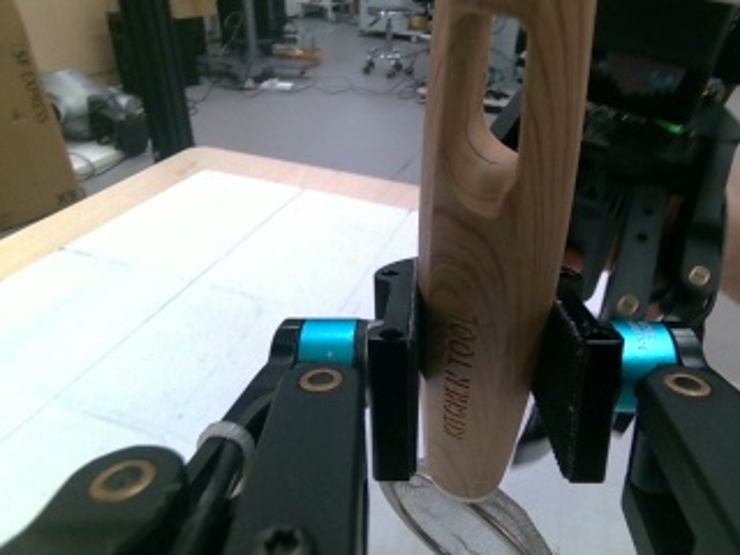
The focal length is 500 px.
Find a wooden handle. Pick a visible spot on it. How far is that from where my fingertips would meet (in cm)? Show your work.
Where the fingertips would meet: pixel (468, 310), depth ~ 11.4 cm
Wooden handle: pixel (496, 206), depth ~ 7.8 cm
Forward = object depth - fingertip depth = 7.8 - 11.4 = -3.6 cm
Right of the fingertips ~ 0.1 cm
Down from the fingertips ~ -1.8 cm
Total distance = sqrt(forward**2 + right**2 + down**2) = sqrt((-3.6)**2 + 0.1**2 + (-1.8)**2) = 4.0 cm
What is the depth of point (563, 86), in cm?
6.9
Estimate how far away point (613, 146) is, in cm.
15.2
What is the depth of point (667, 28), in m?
0.125
